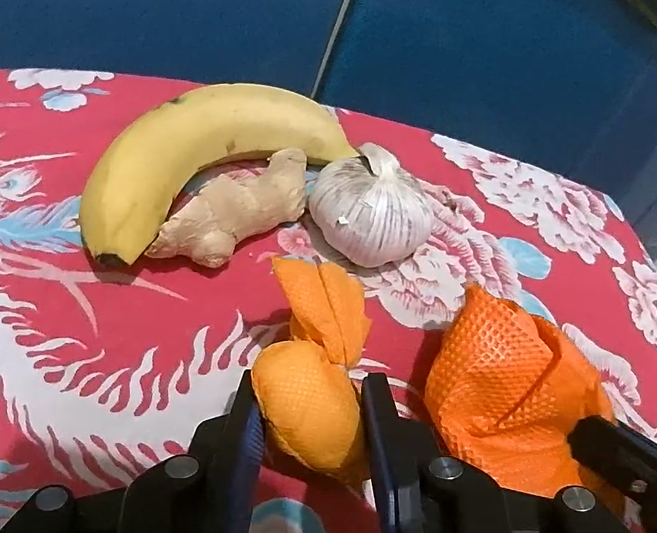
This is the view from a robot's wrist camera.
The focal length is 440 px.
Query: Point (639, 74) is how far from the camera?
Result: Looks like 0.491 m.
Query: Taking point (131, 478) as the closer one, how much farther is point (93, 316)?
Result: by 0.029 m
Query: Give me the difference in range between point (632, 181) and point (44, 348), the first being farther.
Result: Depth difference is 0.589 m.
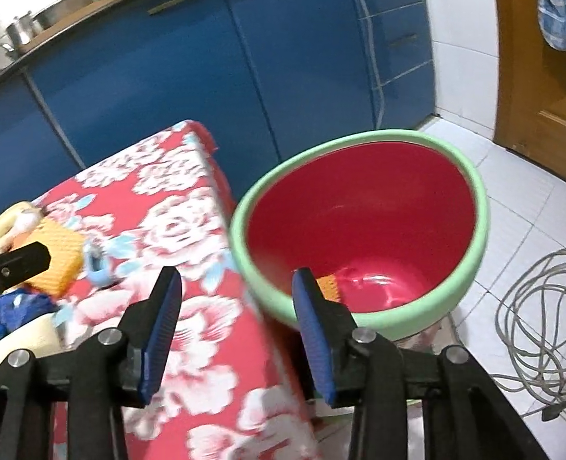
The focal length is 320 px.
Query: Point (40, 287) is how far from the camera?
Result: Looks like 0.263 m.
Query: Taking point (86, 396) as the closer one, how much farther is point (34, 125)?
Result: by 0.446 m
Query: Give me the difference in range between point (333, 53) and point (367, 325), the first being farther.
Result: Depth difference is 0.579 m.
